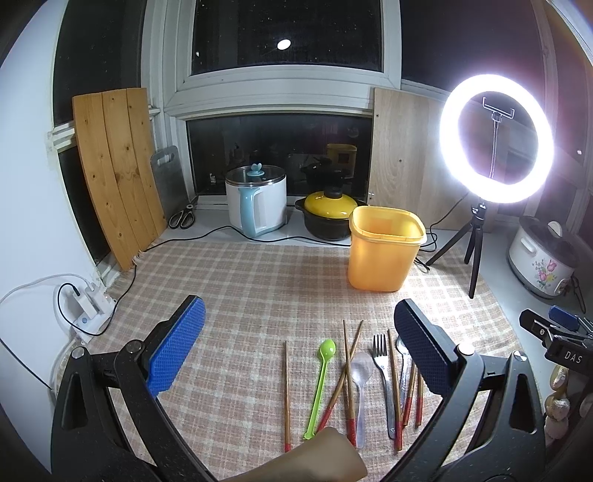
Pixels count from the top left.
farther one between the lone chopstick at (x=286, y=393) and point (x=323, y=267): Point (x=323, y=267).
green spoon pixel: (x=321, y=386)
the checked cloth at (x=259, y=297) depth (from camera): 431 millimeters.
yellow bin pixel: (x=386, y=248)
